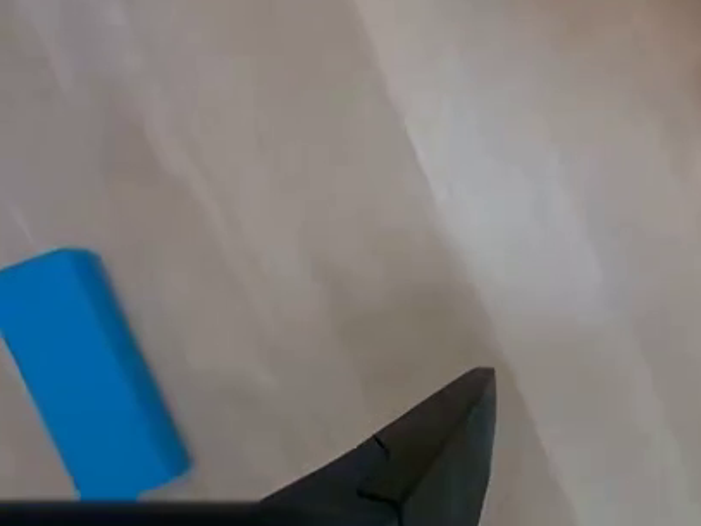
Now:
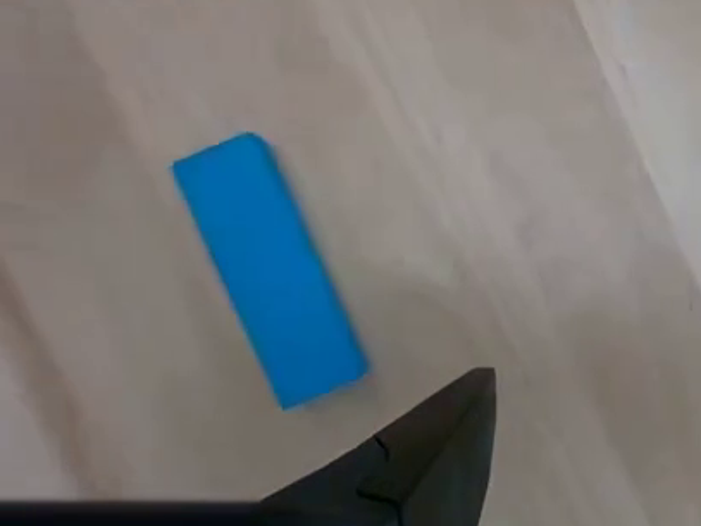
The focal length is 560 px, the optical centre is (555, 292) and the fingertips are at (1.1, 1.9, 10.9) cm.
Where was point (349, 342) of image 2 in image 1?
[167, 445]
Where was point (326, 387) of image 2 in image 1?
[141, 486]
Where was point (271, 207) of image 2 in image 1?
[88, 321]
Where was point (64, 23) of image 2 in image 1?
out of view
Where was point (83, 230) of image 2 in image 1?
out of view
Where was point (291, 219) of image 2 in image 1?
[109, 332]
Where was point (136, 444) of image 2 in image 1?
out of view
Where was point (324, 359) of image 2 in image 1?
[136, 458]
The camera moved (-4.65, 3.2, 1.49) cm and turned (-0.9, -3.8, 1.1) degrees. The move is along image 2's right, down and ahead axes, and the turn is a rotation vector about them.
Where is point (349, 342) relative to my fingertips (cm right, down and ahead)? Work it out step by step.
In image 1: (167, 445)
Lens distortion: small
Without the rotation = (167, 445) rotated by (0.9, 3.8, -1.1) degrees = (224, 436)
Disparity in x = 224 - 349 = -125 px
Pixels from centre = 224 - 555 = -331 px
Depth = (focal length * move right - pixels from centre * move ahead) / disparity = (560 * (-4.65) - (-331) * 1.49) / (-125) = (-2604 - (-493.19)) / (-125) = -2110.81 / (-125) = 16.9 cm
Right of the camera = (x - centre x) * depth / focal length = (349 - 555) * 16.9 / 560 = -6.2 cm
Down from the camera = (y - centre y) * depth / focal length = (342 - 292) * 16.9 / 560 = 1.5 cm
From the fingertips = (right, down, depth) - fingertips = (-6.2, 1.5, 16.9) - (1.1, 1.9, 10.9) = (-7.3, -0.4, 6.0) cm
Between the fingers? no
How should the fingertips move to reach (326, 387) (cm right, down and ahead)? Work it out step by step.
In image 1: (141, 486)
Lens distortion: small
Without the rotation = (141, 486) rotated by (0.9, 3.8, -1.1) degrees = (201, 475)
Disparity in x = 201 - 326 = -125 px
Pixels from centre = 201 - 555 = -354 px
Depth = (focal length * move right - pixels from centre * move ahead) / disparity = (560 * (-4.65) - (-354) * 1.49) / (-125) = (-2604 - (-527.46)) / (-125) = -2076.54 / (-125) = 16.6 cm
Right of the camera = (x - centre x) * depth / focal length = (326 - 555) * 16.6 / 560 = -6.8 cm
Down from the camera = (y - centre y) * depth / focal length = (387 - 292) * 16.6 / 560 = 2.8 cm
From the fingertips = (right, down, depth) - fingertips = (-6.8, 2.8, 16.6) - (1.1, 1.9, 10.9) = (-7.9, 0.9, 5.7) cm
Between the fingers? no
